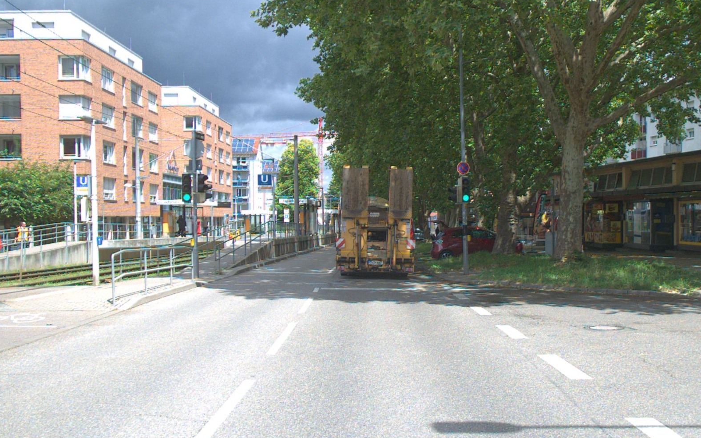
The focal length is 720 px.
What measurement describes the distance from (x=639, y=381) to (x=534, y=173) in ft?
73.7

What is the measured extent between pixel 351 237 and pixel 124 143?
143 feet

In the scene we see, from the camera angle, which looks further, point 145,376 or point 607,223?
point 607,223

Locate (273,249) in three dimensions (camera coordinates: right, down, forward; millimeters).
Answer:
(-3816, 1449, 35674)

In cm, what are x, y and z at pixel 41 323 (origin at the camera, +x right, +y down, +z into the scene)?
(-487, 158, 1150)

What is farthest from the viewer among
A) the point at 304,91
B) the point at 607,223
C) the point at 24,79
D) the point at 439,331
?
the point at 24,79

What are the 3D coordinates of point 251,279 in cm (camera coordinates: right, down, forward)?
(-305, 179, 2231)

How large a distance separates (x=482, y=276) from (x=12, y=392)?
16.0 m

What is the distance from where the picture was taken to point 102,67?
5662 centimetres

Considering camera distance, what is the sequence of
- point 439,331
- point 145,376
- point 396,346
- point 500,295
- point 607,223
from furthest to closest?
point 607,223 > point 500,295 > point 439,331 > point 396,346 > point 145,376

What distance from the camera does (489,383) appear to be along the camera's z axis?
7.15 m

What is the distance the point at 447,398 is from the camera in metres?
6.54

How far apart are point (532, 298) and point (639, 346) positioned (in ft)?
22.6

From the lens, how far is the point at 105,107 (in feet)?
190

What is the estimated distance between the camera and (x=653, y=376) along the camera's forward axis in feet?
24.1

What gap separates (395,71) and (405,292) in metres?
10.8

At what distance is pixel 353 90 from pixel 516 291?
11923 millimetres

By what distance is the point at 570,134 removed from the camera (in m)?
21.2

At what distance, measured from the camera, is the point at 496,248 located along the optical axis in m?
28.3

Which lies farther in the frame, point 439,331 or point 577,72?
point 577,72

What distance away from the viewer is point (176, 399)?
6.48 m

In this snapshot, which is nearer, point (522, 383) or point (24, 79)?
point (522, 383)

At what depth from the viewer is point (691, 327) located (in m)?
10.9
